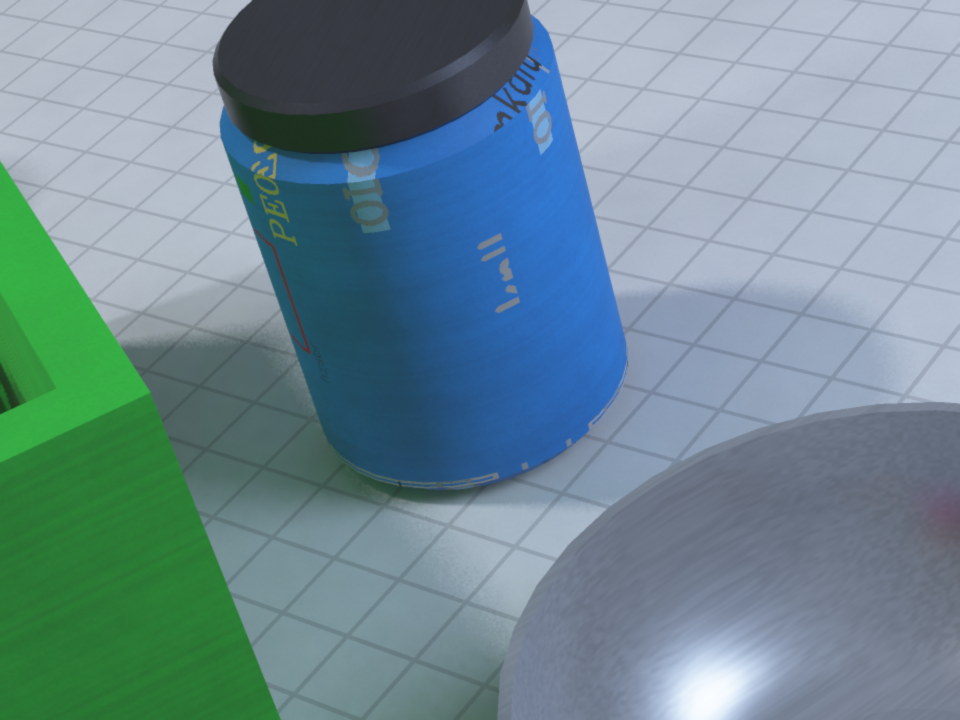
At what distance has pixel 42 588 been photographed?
444 mm

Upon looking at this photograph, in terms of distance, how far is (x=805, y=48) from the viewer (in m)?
0.802

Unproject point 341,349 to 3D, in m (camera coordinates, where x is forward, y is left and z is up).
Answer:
(0.637, 0.036, 0.003)

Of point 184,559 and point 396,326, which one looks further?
point 396,326

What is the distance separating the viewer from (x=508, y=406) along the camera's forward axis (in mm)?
642

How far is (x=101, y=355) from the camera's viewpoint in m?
0.447

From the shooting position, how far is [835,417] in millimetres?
565

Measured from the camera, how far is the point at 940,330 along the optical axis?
0.670 meters

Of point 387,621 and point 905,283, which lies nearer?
point 387,621

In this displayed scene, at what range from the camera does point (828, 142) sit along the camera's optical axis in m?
0.756

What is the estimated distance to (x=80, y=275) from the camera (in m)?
0.795

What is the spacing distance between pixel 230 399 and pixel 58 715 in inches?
10.56

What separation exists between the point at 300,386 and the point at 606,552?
7.29 inches

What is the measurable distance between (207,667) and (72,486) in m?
0.053

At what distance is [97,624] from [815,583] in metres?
0.193

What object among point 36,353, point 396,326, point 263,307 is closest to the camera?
point 36,353

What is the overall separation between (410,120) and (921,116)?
0.224 meters

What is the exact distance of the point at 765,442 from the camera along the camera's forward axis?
567mm

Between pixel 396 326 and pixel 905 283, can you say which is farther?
pixel 905 283

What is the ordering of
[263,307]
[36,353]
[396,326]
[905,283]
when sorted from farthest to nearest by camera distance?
[263,307], [905,283], [396,326], [36,353]

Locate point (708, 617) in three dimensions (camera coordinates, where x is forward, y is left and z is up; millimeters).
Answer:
(570, -53, -60)

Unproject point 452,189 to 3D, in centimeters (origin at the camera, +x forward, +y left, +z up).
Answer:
(60.2, 0.7, 4.2)

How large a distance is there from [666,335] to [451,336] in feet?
0.307
